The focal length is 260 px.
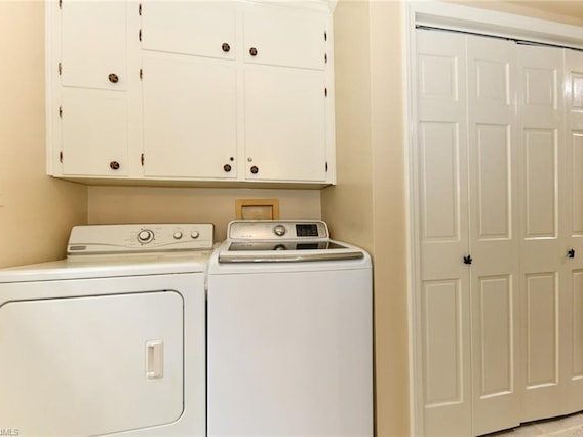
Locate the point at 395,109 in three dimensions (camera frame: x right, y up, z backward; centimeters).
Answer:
(52, 54, -126)

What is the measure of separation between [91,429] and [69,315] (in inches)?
17.9

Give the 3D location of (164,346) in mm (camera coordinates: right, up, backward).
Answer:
(-519, -528, -1097)

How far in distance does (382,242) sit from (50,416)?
59.4 inches

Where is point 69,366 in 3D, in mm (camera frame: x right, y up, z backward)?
(-849, -569, -1037)

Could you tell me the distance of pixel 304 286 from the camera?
1.17 metres

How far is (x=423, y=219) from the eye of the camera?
1314 millimetres

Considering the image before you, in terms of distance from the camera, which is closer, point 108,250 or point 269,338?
point 269,338

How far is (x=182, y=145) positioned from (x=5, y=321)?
1.07 meters

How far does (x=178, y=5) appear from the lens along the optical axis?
1.53 meters

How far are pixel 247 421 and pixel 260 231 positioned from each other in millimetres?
968

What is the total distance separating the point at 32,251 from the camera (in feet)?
4.32

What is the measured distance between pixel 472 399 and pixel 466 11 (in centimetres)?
204

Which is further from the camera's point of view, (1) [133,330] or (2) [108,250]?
(2) [108,250]

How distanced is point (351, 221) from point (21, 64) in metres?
1.79

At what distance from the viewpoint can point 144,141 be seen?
1531 millimetres

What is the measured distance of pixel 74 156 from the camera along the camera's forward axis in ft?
4.83

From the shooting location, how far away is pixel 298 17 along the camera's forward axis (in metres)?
1.65

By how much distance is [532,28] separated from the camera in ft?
4.55

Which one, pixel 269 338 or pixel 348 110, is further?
pixel 348 110

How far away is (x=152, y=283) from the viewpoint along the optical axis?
1105 mm
